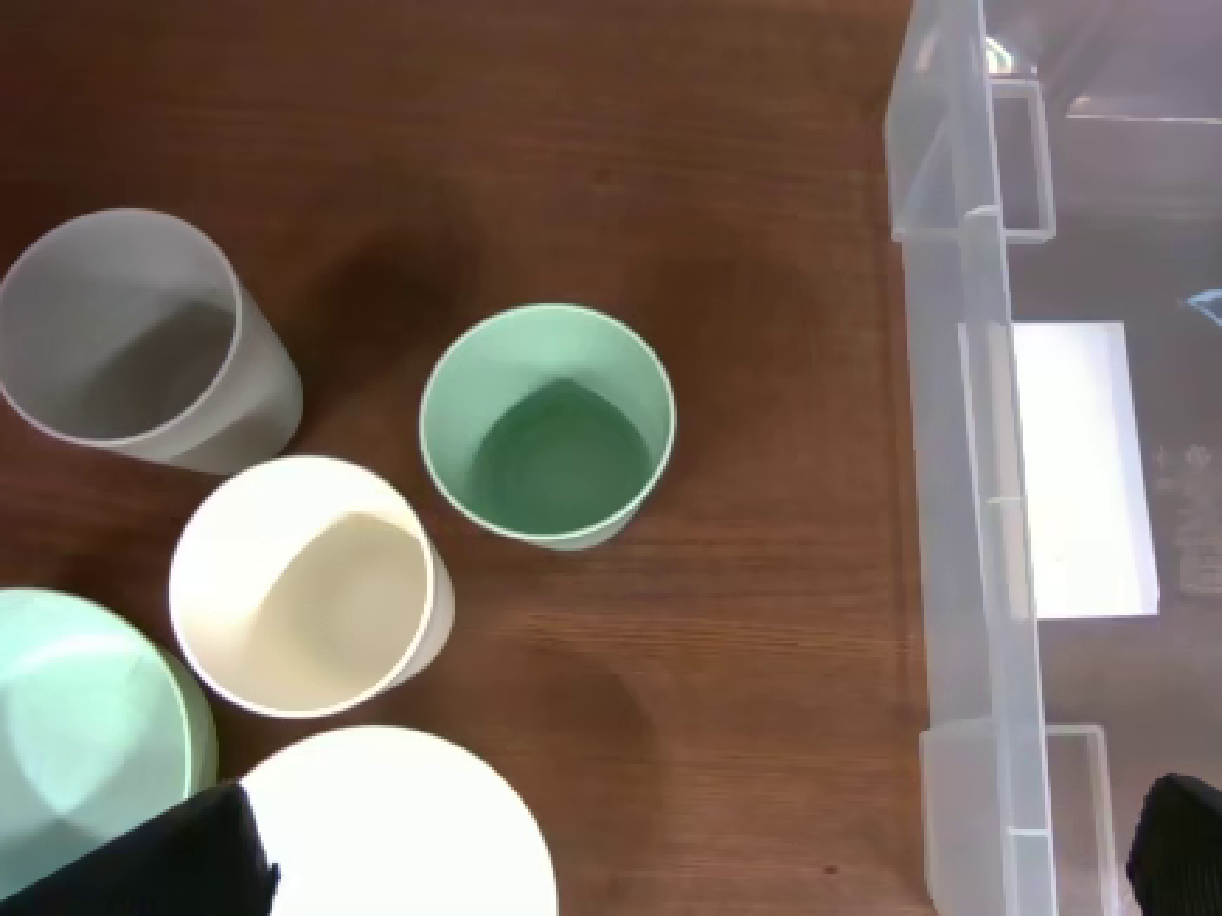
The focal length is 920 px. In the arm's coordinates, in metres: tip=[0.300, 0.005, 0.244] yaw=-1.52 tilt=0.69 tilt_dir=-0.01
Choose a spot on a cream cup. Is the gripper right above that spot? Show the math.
Cream cup: pixel (310, 588)
Where the gripper would land: (671, 752)
Offset right in the image ≈ -0.137 m
Offset up in the image ≈ 0.058 m
Image right, in the arm's axes = (cos(yaw), sin(yaw)) = (cos(-1.52), sin(-1.52)) = (0.051, -0.999)
Image up, in the arm's axes = (-sin(yaw), cos(yaw)) = (0.999, 0.051)
Move = offset right × image right + offset up × image up = -0.137 × (0.051, -0.999) + 0.058 × (0.999, 0.051) = (0.051, 0.140) m
Goal = tip + move = (0.300, 0.005) + (0.051, 0.140) = (0.351, 0.145) m
Distance to move = √(0.051² + 0.140²) = 0.149 m
Lined up (within 0.02 m)? 0.149 ≥ 0.02, so no
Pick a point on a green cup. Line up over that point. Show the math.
Green cup: pixel (546, 431)
Where the gripper would land: (671, 752)
Offset right in the image ≈ -0.053 m
Offset up in the image ≈ 0.123 m
Image right, in the arm's axes = (cos(yaw), sin(yaw)) = (cos(-1.52), sin(-1.52)) = (0.051, -0.999)
Image up, in the arm's axes = (-sin(yaw), cos(yaw)) = (0.999, 0.051)
Move = offset right × image right + offset up × image up = -0.053 × (0.051, -0.999) + 0.123 × (0.999, 0.051) = (0.120, 0.059) m
Goal = tip + move = (0.300, 0.005) + (0.120, 0.059) = (0.420, 0.064) m
Distance to move = √(0.120² + 0.059²) = 0.134 m
Lined up before moving (within 0.02 m)? 0.134 ≥ 0.02, so no
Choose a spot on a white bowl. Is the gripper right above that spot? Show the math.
White bowl: pixel (386, 872)
Where the gripper would land: (671, 752)
Offset right in the image ≈ -0.102 m
Offset up in the image ≈ -0.044 m
Image right, in the arm's axes = (cos(yaw), sin(yaw)) = (cos(-1.52), sin(-1.52)) = (0.051, -0.999)
Image up, in the arm's axes = (-sin(yaw), cos(yaw)) = (0.999, 0.051)
Move = offset right × image right + offset up × image up = -0.102 × (0.051, -0.999) + (-0.044) × (0.999, 0.051) = (-0.049, 0.100) m
Goal = tip + move = (0.300, 0.005) + (-0.049, 0.100) = (0.251, 0.105) m
Distance to move = √((-0.049)² + 0.100²) = 0.111 m
Lined up (within 0.02 m)? 0.111 ≥ 0.02, so no
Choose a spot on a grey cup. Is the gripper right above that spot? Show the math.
Grey cup: pixel (122, 338)
Where the gripper would land: (671, 752)
Offset right in the image ≈ -0.202 m
Offset up in the image ≈ 0.142 m
Image right, in the arm's axes = (cos(yaw), sin(yaw)) = (cos(-1.52), sin(-1.52)) = (0.051, -0.999)
Image up, in the arm's axes = (-sin(yaw), cos(yaw)) = (0.999, 0.051)
Move = offset right × image right + offset up × image up = -0.202 × (0.051, -0.999) + 0.142 × (0.999, 0.051) = (0.132, 0.209) m
Goal = tip + move = (0.300, 0.005) + (0.132, 0.209) = (0.432, 0.214) m
Distance to move = √(0.132² + 0.209²) = 0.247 m
Lined up (within 0.02 m)? 0.247 ≥ 0.02, so no
